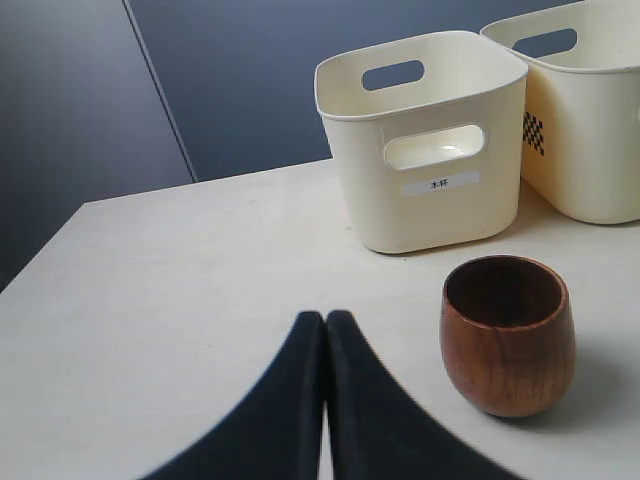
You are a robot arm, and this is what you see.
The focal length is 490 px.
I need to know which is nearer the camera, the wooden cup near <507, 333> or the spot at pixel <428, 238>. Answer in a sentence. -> The closer one is the wooden cup near <507, 333>.
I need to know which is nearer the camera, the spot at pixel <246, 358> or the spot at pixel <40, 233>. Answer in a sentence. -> The closer one is the spot at pixel <246, 358>.
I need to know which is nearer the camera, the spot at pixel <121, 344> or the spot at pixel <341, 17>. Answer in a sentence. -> The closer one is the spot at pixel <121, 344>.
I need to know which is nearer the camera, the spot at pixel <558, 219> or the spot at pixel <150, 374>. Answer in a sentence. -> The closer one is the spot at pixel <150, 374>.
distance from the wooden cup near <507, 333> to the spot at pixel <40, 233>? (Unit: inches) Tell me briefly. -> Approximately 45 inches.
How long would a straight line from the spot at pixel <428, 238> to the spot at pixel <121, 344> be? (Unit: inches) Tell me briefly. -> approx 12 inches
